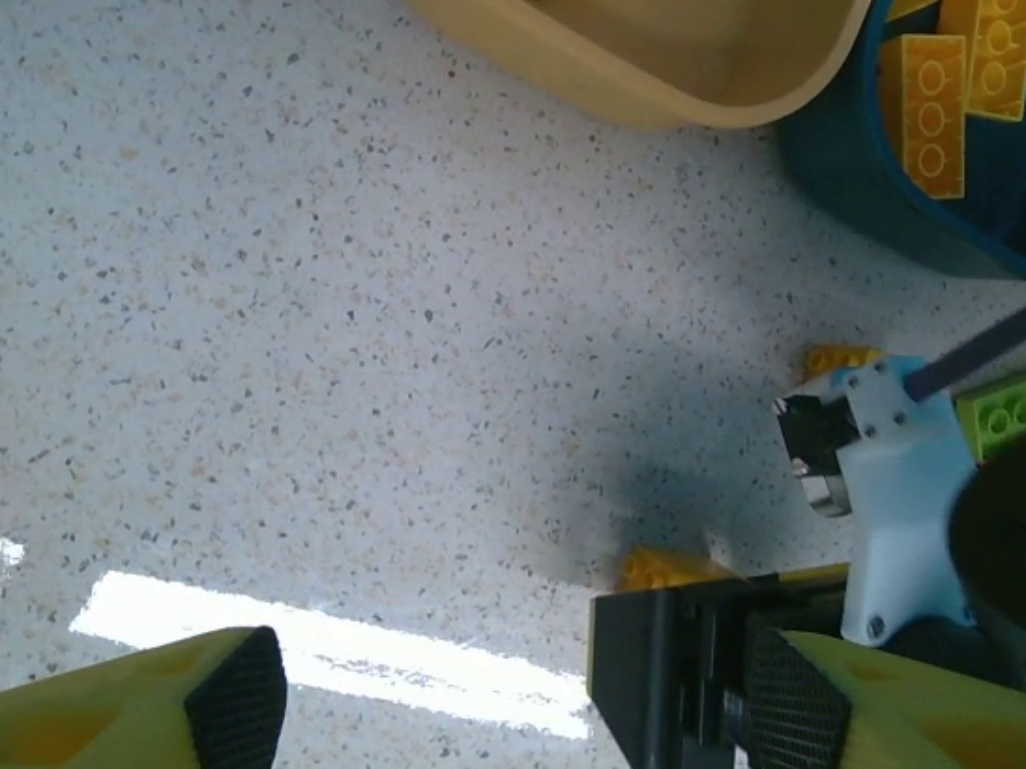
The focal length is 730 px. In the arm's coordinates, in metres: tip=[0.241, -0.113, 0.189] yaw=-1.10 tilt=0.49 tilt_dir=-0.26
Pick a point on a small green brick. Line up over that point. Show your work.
Small green brick: at (1008, 408)
Going straight down, the gripper lands at: (354, 441)
Error right in the image ≈ 0.301 m
Error up in the image ≈ 0.001 m
Image right, in the arm's axes = (cos(yaw), sin(yaw)) = (cos(-1.10), sin(-1.10)) = (0.454, -0.891)
Image up, in the arm's axes = (-sin(yaw), cos(yaw)) = (0.891, 0.454)
Move = error right × image right + error up × image up = 0.301 × (0.454, -0.891) + 0.001 × (0.891, 0.454) = (0.138, -0.268) m
New position = tip + move = (0.241, -0.113) + (0.138, -0.268) = (0.379, -0.381) m
Length of the move = √(0.138² + (-0.268)²) = 0.301 m
Lined up already (within 0.02 m)? 0.301 ≥ 0.02, so no
